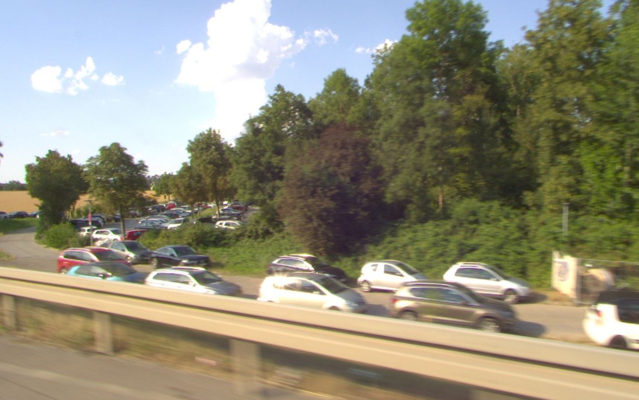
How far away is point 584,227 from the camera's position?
2670 centimetres

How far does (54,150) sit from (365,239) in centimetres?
5976

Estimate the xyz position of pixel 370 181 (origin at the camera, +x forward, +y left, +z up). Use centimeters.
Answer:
(2956, -325, 109)

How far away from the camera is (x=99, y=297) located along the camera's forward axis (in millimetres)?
4816

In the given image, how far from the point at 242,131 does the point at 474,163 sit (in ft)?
61.6

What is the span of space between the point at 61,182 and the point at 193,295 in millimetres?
41543

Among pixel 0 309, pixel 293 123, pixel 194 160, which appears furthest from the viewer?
pixel 194 160

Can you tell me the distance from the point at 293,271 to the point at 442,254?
34.5ft

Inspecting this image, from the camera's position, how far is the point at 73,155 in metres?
72.2

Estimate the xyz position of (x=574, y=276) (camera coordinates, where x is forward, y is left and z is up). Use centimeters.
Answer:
(2260, -1263, -364)

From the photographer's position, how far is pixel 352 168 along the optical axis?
30151 millimetres

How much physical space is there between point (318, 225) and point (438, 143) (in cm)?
925

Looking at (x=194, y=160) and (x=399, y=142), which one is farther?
(x=194, y=160)

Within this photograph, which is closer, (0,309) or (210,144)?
(0,309)

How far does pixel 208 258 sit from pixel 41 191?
34.1 metres

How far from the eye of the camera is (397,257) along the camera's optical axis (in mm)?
26608

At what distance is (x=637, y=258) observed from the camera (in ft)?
74.6

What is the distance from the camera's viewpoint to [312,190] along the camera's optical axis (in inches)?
1081

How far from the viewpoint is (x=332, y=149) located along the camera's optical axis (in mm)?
30342

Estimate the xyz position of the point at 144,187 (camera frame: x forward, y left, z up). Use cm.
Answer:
(4120, 1471, 98)

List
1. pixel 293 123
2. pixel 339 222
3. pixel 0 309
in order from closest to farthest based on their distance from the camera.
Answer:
pixel 0 309, pixel 339 222, pixel 293 123

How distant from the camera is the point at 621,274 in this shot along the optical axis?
2346 centimetres

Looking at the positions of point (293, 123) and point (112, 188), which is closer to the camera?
point (112, 188)
